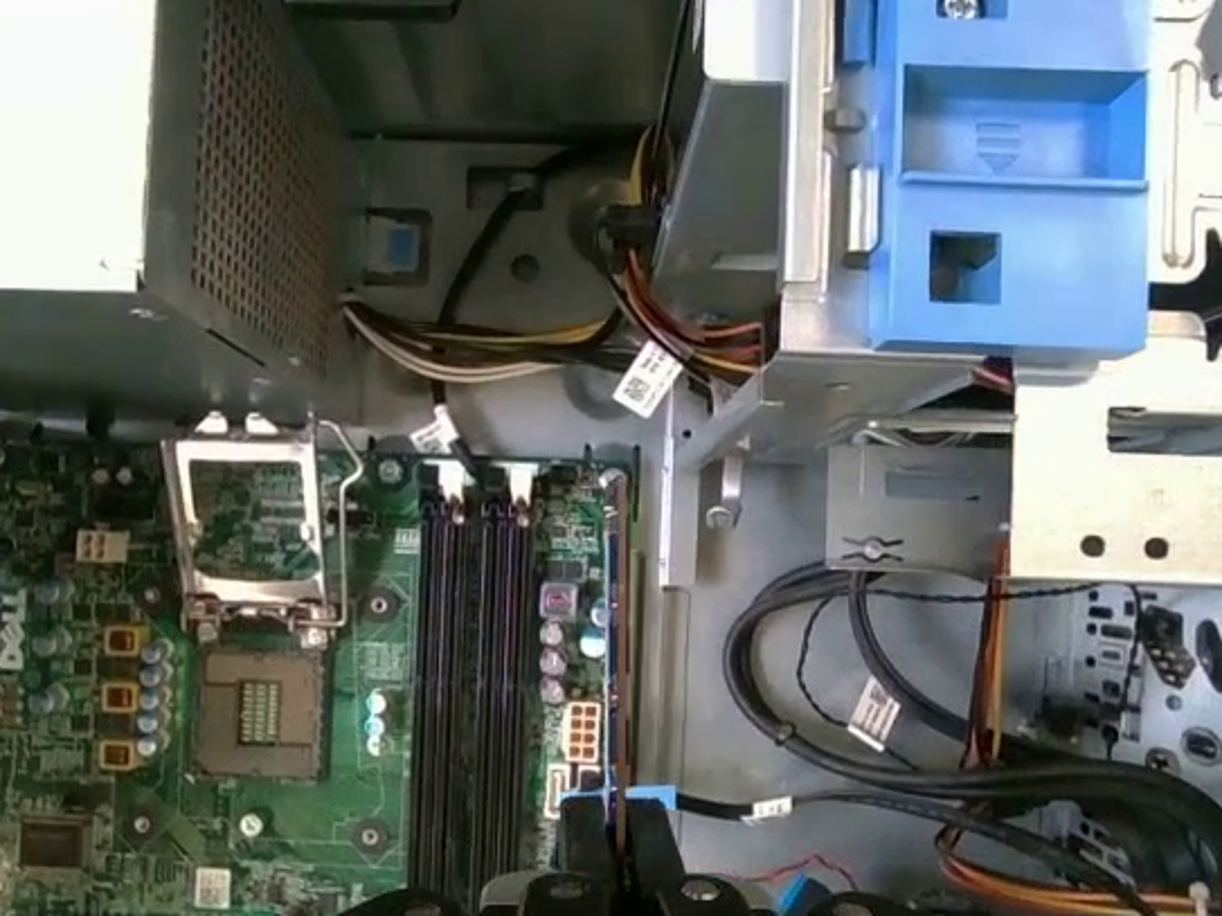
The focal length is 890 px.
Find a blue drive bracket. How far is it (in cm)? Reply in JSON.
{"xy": [1009, 253], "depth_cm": 13.1}
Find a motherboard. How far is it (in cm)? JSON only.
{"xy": [138, 775], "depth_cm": 28.7}
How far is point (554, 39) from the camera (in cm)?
22.7
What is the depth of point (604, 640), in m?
0.277
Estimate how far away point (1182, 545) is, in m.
0.140
